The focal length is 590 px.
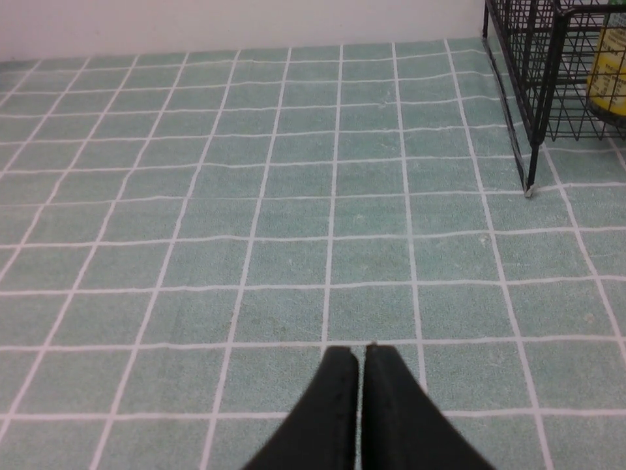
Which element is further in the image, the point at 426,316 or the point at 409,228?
the point at 409,228

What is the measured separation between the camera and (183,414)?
274 mm

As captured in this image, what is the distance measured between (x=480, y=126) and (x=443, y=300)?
17.9 cm

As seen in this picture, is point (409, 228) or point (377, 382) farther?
point (409, 228)

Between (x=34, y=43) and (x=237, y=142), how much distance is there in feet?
0.894

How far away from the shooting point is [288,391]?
10.91 inches

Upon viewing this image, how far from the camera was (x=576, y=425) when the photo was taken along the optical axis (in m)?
0.251

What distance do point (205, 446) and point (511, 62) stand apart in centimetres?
32.6

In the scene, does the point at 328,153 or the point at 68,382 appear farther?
the point at 328,153

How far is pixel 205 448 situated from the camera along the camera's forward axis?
26.0cm

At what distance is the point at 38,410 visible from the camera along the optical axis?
0.928ft

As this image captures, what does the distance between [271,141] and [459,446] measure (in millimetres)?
382

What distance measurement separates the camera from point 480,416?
10.16 inches

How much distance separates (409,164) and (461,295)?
0.125 m

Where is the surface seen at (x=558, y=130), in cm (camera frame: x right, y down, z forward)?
(17.9, -7.6, 42.3)

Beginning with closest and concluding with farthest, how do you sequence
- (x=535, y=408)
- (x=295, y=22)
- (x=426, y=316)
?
(x=535, y=408), (x=426, y=316), (x=295, y=22)

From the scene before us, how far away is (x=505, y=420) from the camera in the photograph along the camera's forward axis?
25.6 centimetres

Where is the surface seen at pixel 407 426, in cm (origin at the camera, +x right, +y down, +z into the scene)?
(1.4, 2.7, 8.3)

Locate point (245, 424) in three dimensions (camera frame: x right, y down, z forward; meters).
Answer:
(-0.030, 0.085, 0.267)

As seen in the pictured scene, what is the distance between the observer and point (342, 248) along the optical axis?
0.348 metres

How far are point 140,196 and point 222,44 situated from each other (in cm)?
22.9

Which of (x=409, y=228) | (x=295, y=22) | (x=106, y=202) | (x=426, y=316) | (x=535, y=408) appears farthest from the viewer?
(x=295, y=22)

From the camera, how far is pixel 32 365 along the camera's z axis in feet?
0.995
